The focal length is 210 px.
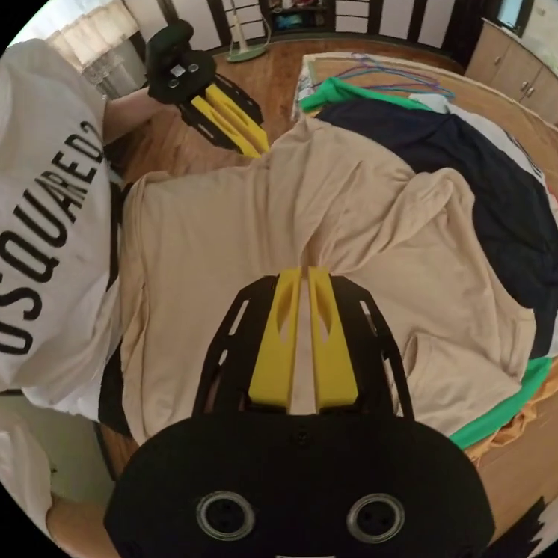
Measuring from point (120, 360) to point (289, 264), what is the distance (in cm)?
28.6

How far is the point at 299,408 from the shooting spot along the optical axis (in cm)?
22.8

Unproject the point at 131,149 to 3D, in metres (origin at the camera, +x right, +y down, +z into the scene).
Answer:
(-1.292, -1.071, 1.346)

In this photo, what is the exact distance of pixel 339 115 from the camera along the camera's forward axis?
0.923 feet

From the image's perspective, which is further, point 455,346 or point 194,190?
point 194,190

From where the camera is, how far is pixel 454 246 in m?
0.232

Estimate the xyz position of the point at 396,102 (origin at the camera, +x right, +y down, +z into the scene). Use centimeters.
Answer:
(22.4, -35.3, 28.4)

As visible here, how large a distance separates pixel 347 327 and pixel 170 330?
25.7cm

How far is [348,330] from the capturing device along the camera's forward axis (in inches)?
3.08

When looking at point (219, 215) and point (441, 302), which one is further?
point (219, 215)

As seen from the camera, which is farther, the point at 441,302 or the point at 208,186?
the point at 208,186

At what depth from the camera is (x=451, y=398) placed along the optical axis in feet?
0.612

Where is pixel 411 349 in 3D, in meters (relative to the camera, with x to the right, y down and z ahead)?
(0.156, 0.086, 0.210)

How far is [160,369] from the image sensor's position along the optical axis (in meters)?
0.249

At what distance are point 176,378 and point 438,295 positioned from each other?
1.191 feet

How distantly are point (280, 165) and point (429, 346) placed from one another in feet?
1.027

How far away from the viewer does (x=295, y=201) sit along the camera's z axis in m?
0.265

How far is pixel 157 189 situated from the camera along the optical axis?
30.0 centimetres

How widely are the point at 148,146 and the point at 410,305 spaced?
1944mm

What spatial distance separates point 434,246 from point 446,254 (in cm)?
2.2

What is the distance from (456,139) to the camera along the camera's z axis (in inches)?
9.56
